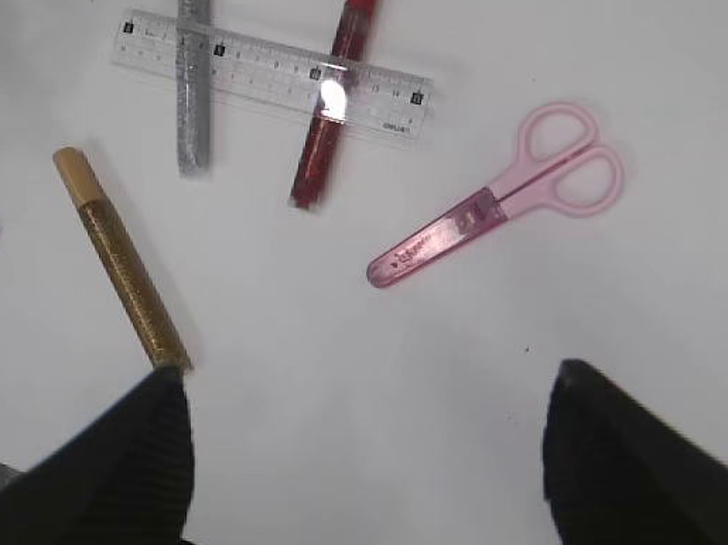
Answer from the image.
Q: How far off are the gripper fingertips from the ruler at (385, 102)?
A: 21.5 centimeters.
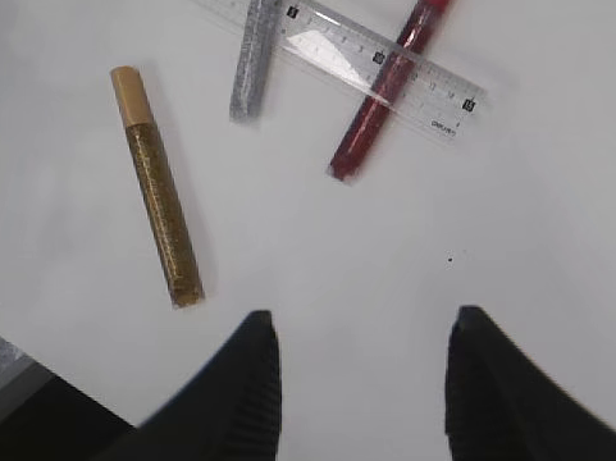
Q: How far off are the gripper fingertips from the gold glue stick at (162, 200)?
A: 23.1 centimeters.
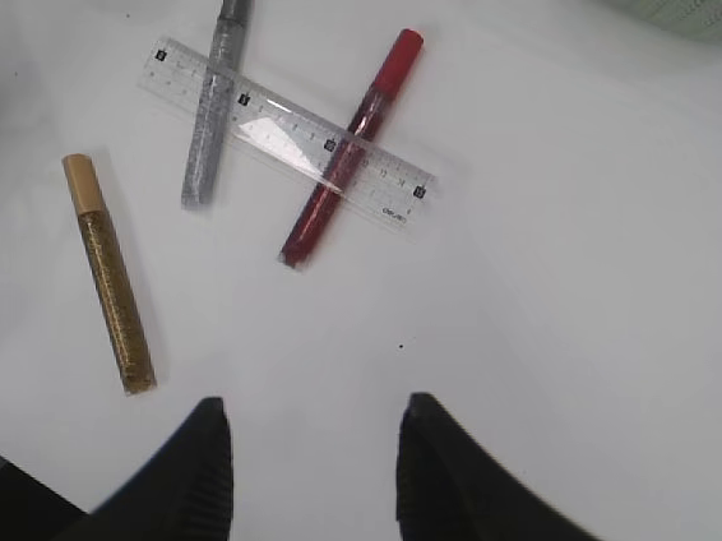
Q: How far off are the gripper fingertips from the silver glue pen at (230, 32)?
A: 25.4 centimeters.
